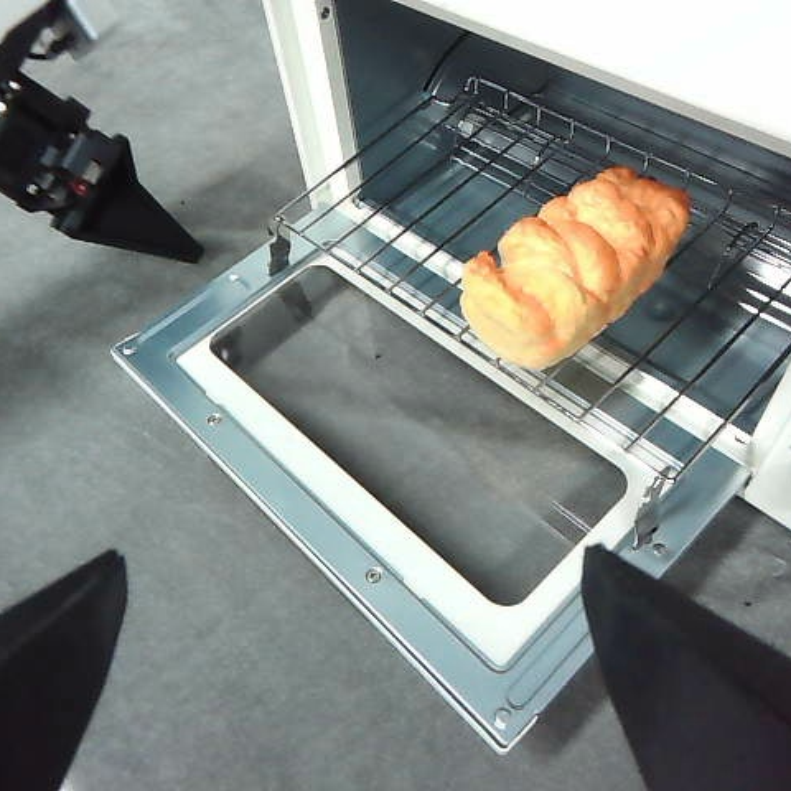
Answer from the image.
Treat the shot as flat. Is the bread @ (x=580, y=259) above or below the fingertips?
Above
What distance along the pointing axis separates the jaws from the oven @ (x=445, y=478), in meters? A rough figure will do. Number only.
0.24
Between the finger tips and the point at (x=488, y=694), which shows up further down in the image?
The point at (x=488, y=694)
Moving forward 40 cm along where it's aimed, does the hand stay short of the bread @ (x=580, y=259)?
No
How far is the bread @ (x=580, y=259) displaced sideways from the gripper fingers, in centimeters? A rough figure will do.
9 to the right
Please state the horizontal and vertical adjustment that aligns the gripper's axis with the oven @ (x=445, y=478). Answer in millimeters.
50 to the right, 111 down
